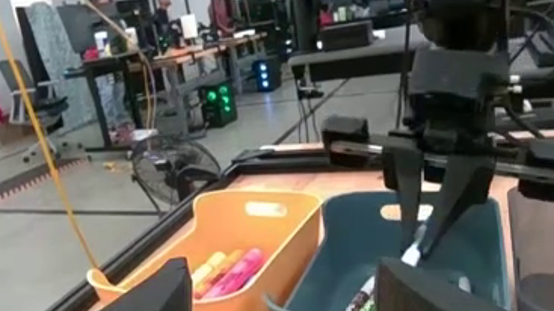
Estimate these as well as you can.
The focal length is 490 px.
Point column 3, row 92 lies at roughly 480 centimeters from the camera.
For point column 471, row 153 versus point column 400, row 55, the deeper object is point column 400, row 55.
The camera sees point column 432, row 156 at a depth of 38 centimeters.
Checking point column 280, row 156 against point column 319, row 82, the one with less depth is point column 280, row 156.
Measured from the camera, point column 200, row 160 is 268 centimeters away.
